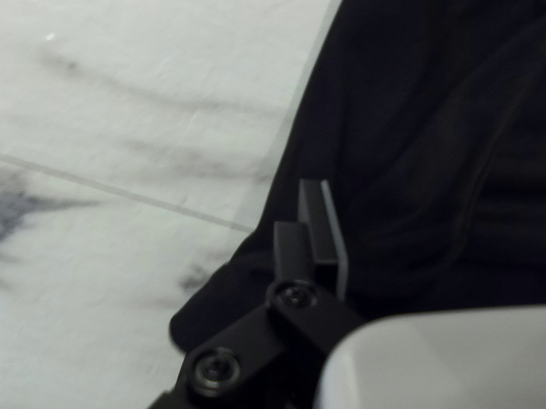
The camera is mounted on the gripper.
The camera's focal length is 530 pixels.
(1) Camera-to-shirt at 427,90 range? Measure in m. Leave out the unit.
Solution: 0.188
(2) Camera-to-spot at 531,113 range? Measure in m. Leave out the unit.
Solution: 0.197
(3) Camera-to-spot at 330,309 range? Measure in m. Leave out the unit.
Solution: 0.103
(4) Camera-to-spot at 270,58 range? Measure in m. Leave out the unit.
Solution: 0.186
